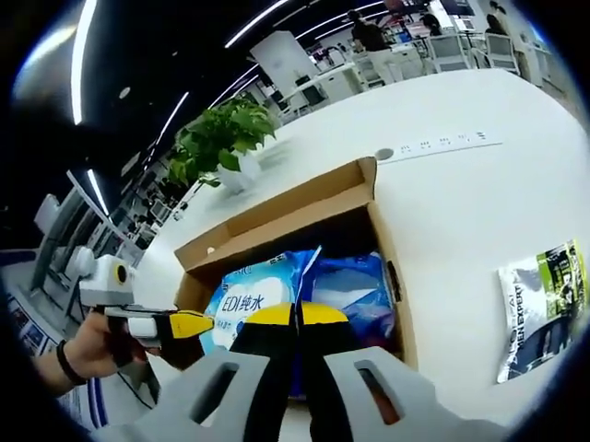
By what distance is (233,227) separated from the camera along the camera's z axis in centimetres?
39.7

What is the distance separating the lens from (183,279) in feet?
0.86

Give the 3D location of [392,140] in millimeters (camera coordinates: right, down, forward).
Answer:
(203, -164, 351)

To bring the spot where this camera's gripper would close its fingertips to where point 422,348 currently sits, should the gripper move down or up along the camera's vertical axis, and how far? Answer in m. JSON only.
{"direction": "down", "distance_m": 0.064}

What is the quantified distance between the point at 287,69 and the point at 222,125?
17.614 feet

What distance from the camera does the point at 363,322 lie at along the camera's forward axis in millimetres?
123

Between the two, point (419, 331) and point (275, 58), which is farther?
point (275, 58)

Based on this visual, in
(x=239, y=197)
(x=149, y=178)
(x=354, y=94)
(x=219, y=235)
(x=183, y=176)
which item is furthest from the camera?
(x=149, y=178)

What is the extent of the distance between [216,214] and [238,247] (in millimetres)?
433

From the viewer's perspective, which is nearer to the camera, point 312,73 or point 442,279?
point 442,279

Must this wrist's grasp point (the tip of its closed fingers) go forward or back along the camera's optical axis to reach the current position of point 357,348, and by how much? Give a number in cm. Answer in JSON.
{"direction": "back", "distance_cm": 6.6}

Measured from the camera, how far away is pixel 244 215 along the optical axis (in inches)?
15.02

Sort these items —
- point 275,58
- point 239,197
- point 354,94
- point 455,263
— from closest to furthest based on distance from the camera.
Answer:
1. point 455,263
2. point 239,197
3. point 354,94
4. point 275,58

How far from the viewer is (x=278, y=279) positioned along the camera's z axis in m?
0.14

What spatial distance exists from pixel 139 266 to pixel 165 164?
515.7 cm

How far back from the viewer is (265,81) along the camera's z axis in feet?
15.34

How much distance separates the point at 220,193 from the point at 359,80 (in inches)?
108.07

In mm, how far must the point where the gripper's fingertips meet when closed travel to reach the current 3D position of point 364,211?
88

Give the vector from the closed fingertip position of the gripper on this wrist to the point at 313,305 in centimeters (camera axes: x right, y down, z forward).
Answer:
(-0.1, -0.5, -2.5)

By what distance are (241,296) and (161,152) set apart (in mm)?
6447

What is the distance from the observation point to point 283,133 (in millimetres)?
886

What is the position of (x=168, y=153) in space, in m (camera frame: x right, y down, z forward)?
(-3.916, -1.985, 4.796)

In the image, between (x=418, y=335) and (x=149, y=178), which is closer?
(x=418, y=335)

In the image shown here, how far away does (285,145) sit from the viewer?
709mm

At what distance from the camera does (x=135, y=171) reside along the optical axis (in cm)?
436.3

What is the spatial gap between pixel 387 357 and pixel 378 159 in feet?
1.15

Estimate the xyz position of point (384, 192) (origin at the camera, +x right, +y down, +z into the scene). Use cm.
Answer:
(13.6, -3.8, 27.4)
